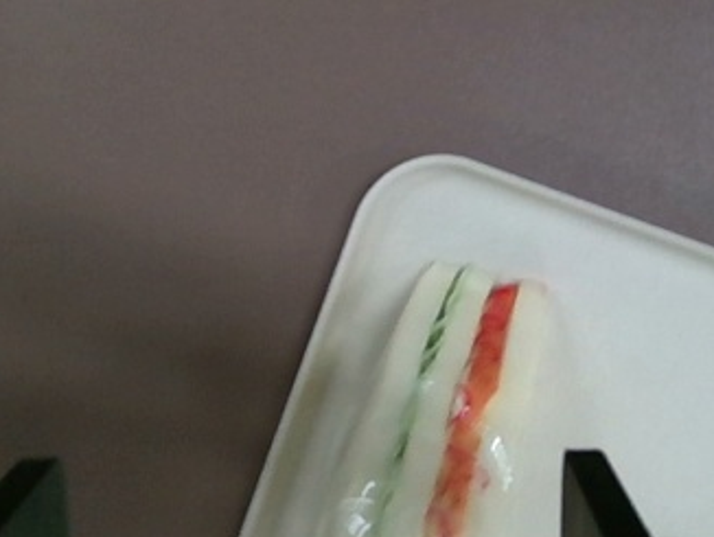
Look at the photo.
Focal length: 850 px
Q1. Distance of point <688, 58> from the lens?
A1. I'd estimate 31.4 cm.

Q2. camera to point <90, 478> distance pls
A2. Point <90, 478> sits about 36.2 cm away.

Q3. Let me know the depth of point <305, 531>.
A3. Approximately 34.9 cm.

